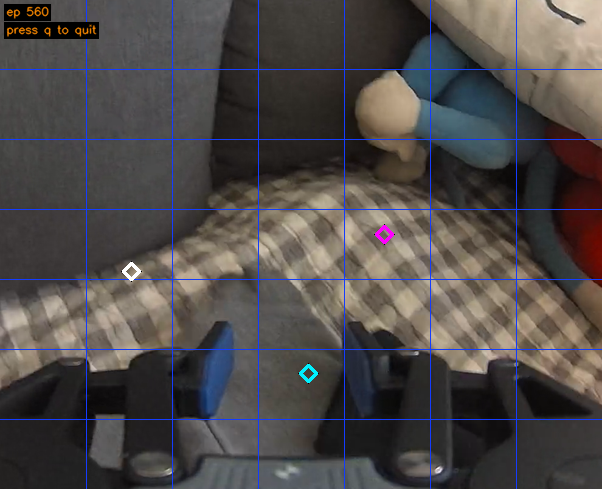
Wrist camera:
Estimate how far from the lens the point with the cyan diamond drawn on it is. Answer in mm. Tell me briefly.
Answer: Maybe 269 mm.
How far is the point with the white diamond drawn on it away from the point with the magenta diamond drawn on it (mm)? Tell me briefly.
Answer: approx 191 mm
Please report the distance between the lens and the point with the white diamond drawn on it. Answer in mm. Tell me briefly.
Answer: The camera is 312 mm from the point with the white diamond drawn on it.
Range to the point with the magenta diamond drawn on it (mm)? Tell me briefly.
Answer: The camera is 347 mm from the point with the magenta diamond drawn on it.
